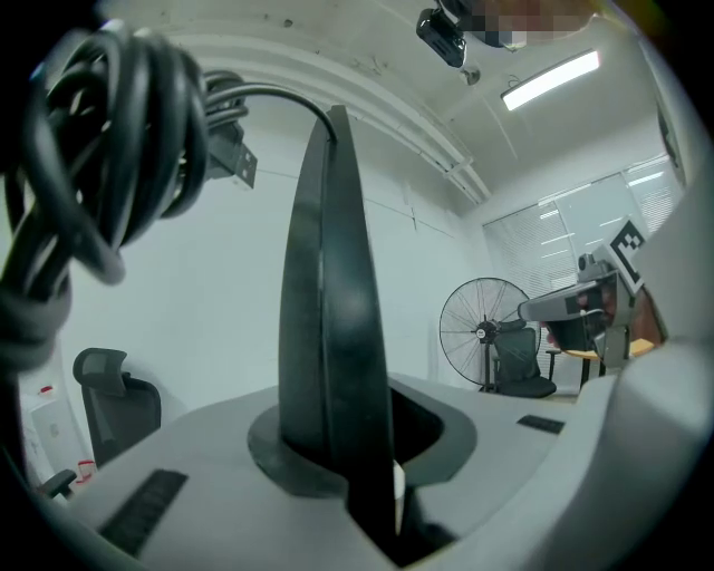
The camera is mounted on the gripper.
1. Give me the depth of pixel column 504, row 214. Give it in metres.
1.66
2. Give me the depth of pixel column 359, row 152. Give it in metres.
1.19
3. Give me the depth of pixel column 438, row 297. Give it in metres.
1.48
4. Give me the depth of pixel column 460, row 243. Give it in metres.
2.01
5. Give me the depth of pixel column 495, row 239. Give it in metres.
1.82
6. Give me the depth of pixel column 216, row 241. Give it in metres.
0.59
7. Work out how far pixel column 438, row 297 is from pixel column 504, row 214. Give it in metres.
1.53
